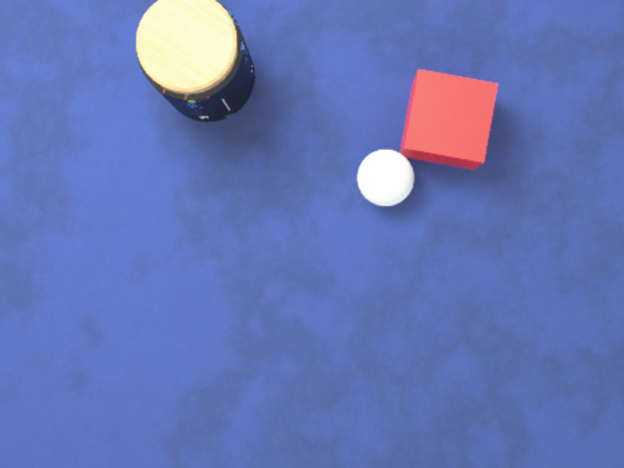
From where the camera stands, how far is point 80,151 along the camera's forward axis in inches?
35.27

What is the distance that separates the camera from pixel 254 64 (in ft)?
2.938

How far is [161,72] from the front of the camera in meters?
0.752

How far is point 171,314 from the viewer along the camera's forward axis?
891 mm

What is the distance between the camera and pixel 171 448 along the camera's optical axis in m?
0.888

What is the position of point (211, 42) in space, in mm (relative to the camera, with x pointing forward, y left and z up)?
(752, 66, 126)

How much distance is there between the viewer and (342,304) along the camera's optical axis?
0.889m

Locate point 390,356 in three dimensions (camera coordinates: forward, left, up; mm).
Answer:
(887, -61, -94)

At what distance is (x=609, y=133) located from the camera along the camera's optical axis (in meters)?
0.889

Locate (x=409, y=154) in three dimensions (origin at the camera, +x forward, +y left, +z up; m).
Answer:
(0.868, -0.074, 0.060)

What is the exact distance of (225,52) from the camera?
2.467 feet

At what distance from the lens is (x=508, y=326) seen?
0.886 meters
